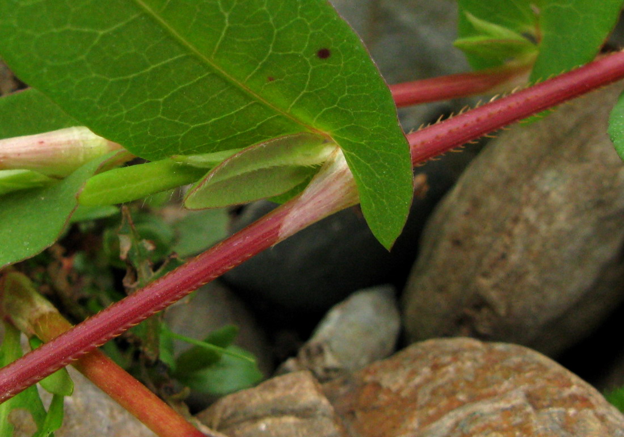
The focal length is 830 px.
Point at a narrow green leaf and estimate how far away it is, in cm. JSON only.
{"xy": [260, 171], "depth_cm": 10.0}
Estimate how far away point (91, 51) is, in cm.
9.0
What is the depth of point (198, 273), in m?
0.099
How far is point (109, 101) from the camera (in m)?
0.094
